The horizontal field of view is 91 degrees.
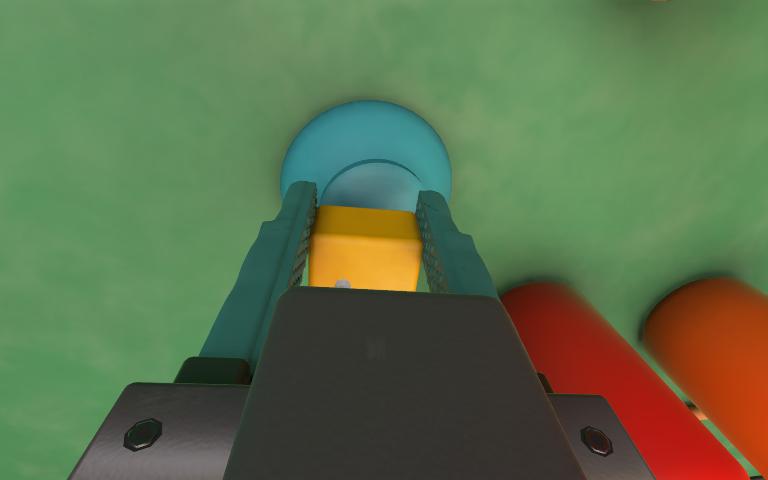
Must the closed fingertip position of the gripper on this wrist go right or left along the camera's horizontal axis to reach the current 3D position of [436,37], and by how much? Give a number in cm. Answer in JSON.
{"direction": "right", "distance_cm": 3.5}

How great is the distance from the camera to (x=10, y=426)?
29.8 centimetres

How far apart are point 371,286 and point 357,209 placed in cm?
3.4

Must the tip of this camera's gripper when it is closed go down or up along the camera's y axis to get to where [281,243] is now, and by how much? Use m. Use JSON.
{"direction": "down", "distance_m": 0.017}

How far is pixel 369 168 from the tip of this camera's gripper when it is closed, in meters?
0.027

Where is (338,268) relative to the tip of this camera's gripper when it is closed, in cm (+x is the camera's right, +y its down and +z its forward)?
(-1.0, 2.7, -2.2)

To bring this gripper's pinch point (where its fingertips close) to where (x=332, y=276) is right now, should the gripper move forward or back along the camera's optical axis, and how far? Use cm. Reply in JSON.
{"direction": "back", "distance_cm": 2.0}

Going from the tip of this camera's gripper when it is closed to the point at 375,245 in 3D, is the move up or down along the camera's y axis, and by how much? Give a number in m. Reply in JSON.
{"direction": "down", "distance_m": 0.018}

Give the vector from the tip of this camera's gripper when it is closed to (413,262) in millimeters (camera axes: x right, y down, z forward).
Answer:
(19, 25, -22)

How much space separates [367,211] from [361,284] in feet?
0.105

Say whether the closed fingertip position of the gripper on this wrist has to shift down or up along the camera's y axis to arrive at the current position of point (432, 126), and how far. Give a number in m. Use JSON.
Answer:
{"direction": "up", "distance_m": 0.051}

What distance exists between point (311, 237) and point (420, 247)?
41 mm

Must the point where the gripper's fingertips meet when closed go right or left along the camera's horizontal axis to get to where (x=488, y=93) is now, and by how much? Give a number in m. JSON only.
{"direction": "right", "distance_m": 0.068}

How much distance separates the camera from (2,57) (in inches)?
6.97

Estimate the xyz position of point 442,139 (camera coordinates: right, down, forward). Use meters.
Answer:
(0.035, -0.061, 0.227)

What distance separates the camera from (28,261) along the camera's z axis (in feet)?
0.755

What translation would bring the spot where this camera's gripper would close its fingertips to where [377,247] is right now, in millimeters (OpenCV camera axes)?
(5, 19, -26)

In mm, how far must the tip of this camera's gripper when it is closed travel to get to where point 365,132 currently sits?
48

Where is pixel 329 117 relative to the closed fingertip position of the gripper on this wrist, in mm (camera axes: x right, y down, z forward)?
(-21, -49, 33)

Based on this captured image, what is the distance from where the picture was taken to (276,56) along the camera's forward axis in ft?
0.631
